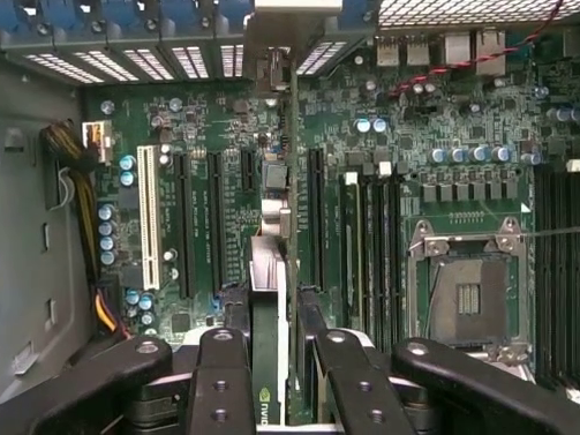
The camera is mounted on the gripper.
From the image, the width of the CPU socket is estimated at 7.8 cm.
Along the camera's viewing axis, the motherboard is 28.2 cm out.
